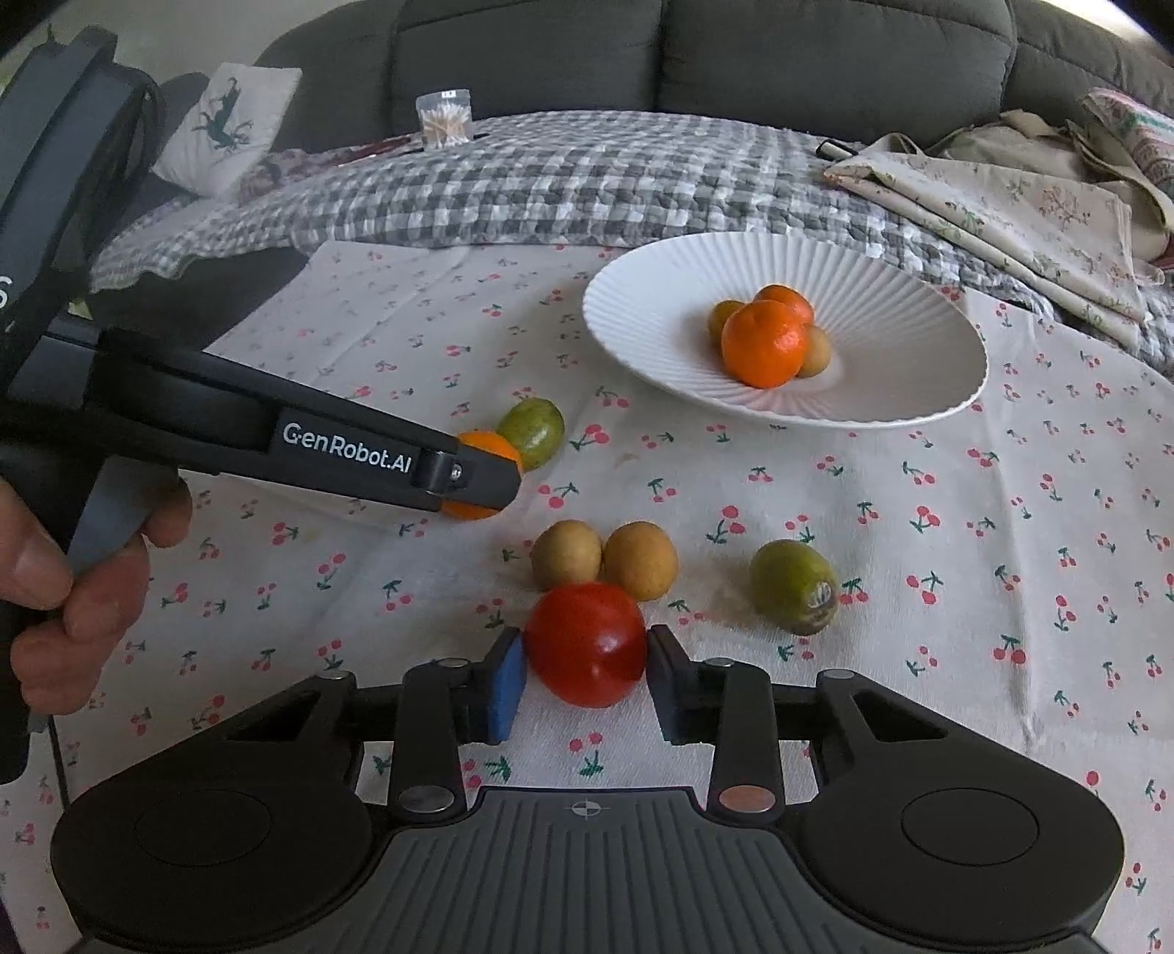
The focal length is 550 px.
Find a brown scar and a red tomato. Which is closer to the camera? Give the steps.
Brown scar: pixel (812, 620), depth ~ 16.0 cm
Red tomato: pixel (587, 642), depth ~ 12.8 cm
Compare the depths: 12.8 < 16.0
Closer: red tomato
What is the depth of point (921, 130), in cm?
54.4
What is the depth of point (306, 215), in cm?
49.6
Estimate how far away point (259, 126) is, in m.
0.868
